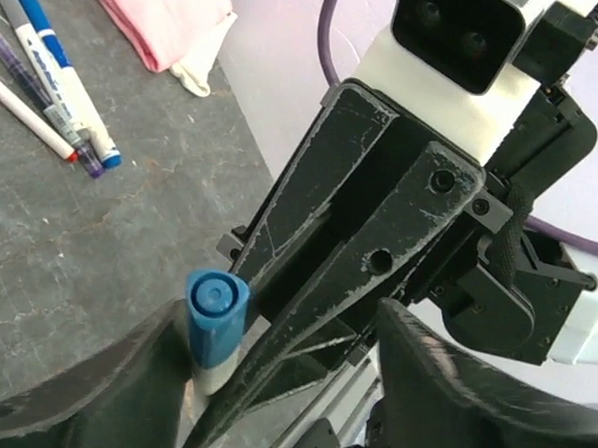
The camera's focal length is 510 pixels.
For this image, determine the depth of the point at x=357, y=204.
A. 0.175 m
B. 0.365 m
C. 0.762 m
A. 0.175 m

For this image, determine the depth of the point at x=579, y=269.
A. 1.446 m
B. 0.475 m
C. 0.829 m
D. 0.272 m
D. 0.272 m

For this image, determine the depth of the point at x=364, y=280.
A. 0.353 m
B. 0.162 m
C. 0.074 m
B. 0.162 m

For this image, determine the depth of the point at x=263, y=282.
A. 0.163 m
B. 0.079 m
A. 0.163 m

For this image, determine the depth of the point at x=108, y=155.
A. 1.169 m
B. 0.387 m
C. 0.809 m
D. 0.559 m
B. 0.387 m

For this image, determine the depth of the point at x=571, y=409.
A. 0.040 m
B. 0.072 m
B. 0.072 m

